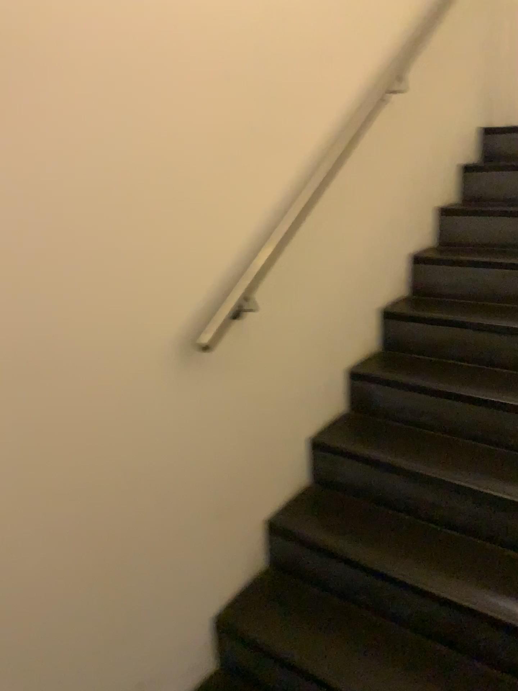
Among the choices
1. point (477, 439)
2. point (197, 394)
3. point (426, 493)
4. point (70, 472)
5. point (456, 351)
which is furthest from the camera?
point (456, 351)

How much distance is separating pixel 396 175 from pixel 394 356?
2.34ft

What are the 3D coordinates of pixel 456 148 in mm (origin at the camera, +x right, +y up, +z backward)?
(951, 909, -2766)

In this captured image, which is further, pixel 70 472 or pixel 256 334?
pixel 256 334

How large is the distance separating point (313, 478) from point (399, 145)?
132cm

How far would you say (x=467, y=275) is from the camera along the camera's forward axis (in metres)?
2.28

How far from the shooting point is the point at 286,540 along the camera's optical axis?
1785mm

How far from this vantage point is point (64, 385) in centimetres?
115

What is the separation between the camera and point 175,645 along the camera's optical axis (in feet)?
5.11

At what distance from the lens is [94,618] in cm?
131

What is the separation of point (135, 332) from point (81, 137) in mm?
417

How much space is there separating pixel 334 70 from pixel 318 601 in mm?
1607

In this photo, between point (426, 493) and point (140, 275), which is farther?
point (426, 493)

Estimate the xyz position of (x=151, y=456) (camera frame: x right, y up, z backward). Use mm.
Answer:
(-255, -283, -1378)

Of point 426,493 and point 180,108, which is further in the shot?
point 426,493

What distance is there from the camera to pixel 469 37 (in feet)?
8.92

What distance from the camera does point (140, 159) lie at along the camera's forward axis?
1219mm

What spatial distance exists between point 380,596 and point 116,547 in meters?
0.76

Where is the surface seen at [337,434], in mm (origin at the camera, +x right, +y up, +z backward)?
(275, -335, -1999)

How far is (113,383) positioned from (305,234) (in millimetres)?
819

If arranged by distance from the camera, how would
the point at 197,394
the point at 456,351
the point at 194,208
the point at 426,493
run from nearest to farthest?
the point at 194,208 → the point at 197,394 → the point at 426,493 → the point at 456,351

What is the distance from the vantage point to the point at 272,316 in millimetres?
1710

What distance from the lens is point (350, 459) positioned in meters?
1.88
